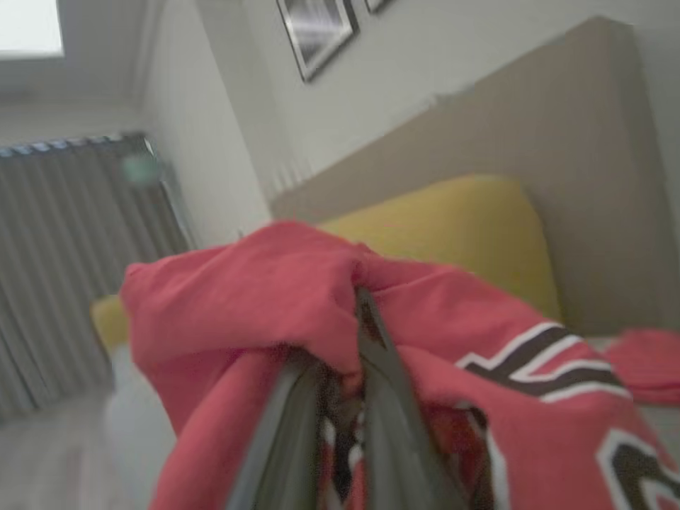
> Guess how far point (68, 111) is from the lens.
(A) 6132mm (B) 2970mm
(B)
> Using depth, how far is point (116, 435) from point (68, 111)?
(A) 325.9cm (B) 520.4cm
(A)
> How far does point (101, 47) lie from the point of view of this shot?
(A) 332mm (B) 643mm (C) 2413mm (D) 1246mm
(C)
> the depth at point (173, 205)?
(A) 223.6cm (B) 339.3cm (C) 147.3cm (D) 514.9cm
(B)
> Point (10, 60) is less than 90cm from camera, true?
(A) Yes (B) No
(B)
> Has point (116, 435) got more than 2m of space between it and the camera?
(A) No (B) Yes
(A)
